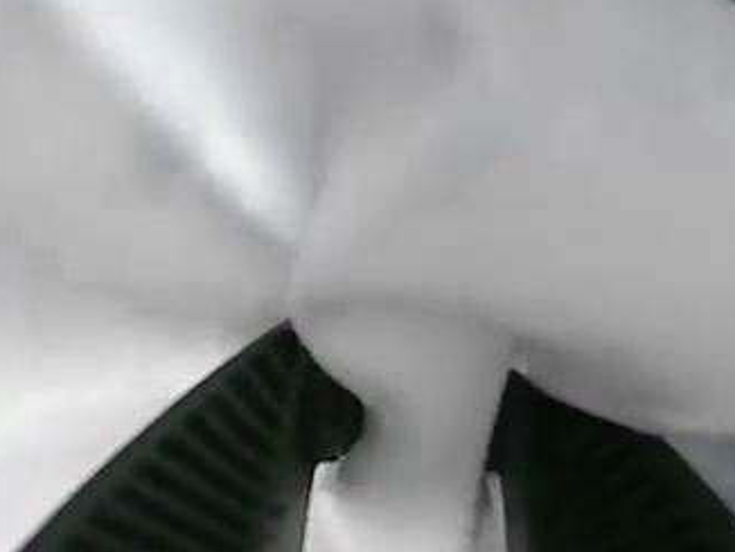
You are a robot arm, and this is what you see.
How far is pixel [213, 415] from where the picture was taken? Round it. Reply in plain English.
=> About 11cm.
Which is at less depth: pixel [454, 424] or pixel [627, 508]? Reply in plain English.
=> It looks like pixel [627, 508] is nearer.
Depth of pixel [296, 413] from the viewer? Round it. Reply in plain English.
=> Looks like 11cm.
In this image, is pixel [264, 469] over 23cm away from the camera? Write 1 for yes and 0 for no.
=> 0
Say how far pixel [528, 399] is from pixel [296, 413]. Round it. Reply in plain English.
=> Estimated: 3cm.
In this picture, how far from the camera is pixel [528, 399]? Round it. Reply in plain English.
=> It's roughly 12cm from the lens.
